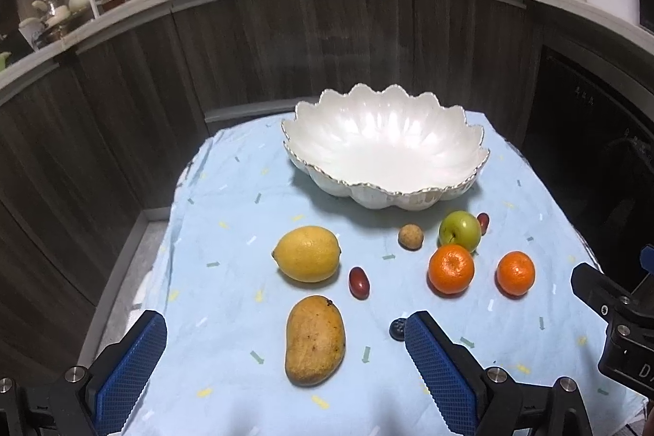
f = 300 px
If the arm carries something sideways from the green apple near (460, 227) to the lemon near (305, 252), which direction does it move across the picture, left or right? left
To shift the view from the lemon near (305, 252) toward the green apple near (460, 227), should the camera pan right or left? right
